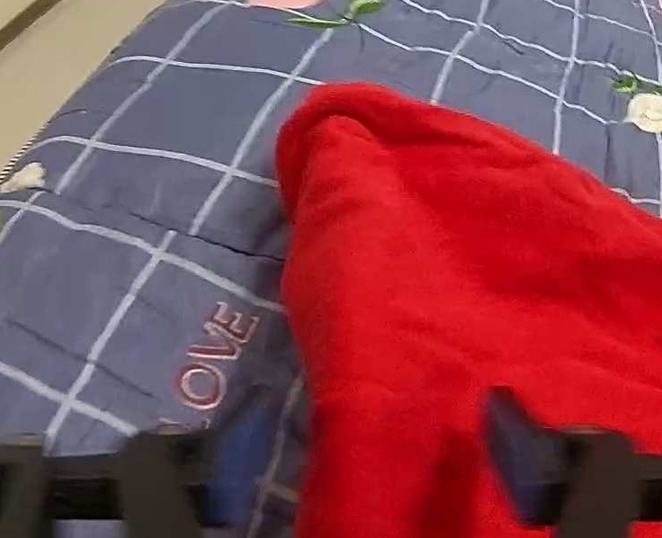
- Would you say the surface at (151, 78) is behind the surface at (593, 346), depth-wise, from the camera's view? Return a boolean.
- True
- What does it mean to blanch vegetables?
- Boil briefly, then cool in ice water
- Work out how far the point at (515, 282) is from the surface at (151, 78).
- ~20.4 cm
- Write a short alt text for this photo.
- Red cloth on a checked bedspread
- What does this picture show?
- A piece of soft red fabric lies on a blue-grey bedspread with white grid lines and printed flowers, with dark gripper parts along the bottom edge.
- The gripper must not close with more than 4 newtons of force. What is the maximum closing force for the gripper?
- The maximum closing force is 4 newtons.
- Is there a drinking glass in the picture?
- No, there is no drinking glass in view.
